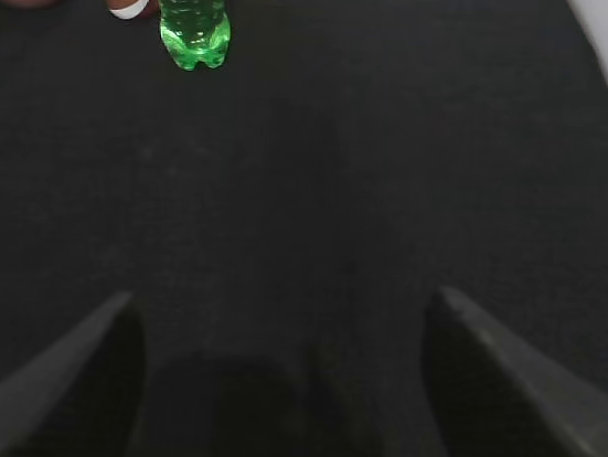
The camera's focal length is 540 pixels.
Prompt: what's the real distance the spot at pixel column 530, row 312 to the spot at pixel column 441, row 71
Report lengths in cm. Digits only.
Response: 24.7

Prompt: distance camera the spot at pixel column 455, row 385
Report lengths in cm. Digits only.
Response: 10.3

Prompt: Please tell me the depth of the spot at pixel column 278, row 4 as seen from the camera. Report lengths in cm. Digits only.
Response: 56.2

